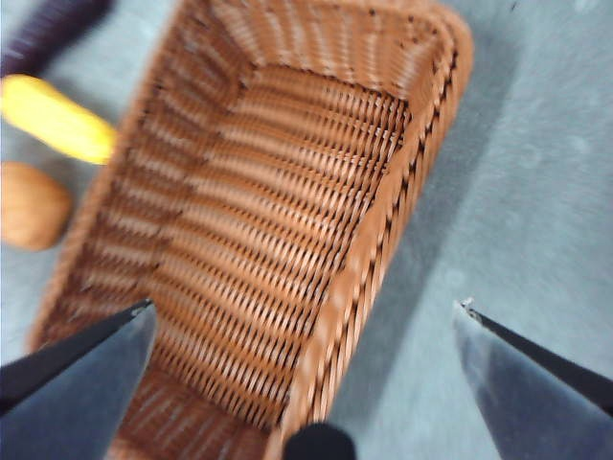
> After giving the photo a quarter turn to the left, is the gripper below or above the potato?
Above.
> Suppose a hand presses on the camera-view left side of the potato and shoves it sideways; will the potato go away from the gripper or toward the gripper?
Toward the gripper.
